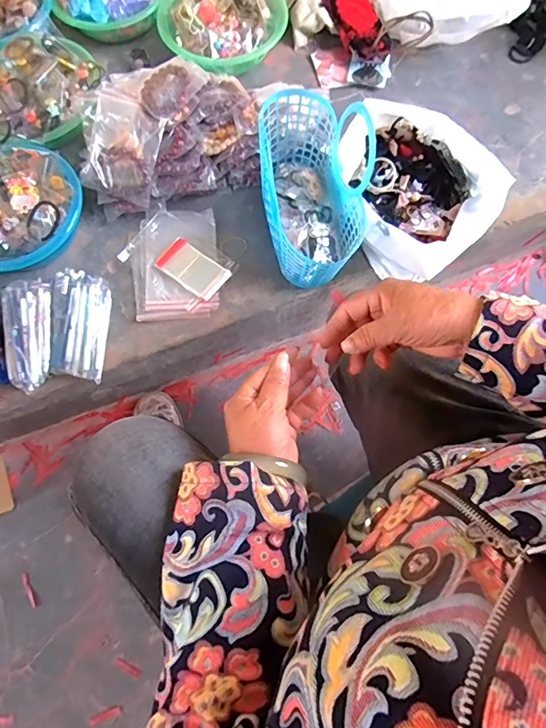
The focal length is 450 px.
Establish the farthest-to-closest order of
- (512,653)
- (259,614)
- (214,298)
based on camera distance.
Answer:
(214,298), (259,614), (512,653)

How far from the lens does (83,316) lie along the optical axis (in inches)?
27.30

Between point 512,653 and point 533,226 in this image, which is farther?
point 533,226

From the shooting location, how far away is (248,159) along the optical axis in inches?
30.01

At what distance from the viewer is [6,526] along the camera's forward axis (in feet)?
2.73

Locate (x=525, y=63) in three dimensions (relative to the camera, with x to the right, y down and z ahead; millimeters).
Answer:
(502, -599, 879)

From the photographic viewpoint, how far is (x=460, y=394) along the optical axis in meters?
0.46

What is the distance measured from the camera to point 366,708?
19.6cm

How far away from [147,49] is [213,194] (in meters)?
0.39

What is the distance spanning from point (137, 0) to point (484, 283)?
88.7 centimetres

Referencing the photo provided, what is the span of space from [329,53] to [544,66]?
16.74 inches

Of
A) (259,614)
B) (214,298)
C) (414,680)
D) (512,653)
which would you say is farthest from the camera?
(214,298)

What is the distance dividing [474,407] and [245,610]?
0.938 feet

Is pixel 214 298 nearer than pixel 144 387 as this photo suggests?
Yes

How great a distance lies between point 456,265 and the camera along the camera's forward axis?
0.89 meters

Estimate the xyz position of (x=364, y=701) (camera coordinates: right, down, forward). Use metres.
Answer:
(0.039, 0.145, 0.199)

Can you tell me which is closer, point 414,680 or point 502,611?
point 502,611

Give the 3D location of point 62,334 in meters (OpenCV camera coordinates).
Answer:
(-0.325, -0.046, 0.688)

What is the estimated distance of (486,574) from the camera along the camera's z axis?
21.3 centimetres

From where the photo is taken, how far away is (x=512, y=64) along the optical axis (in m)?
0.88

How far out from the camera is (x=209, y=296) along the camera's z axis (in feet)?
2.42

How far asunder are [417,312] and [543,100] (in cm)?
80.1
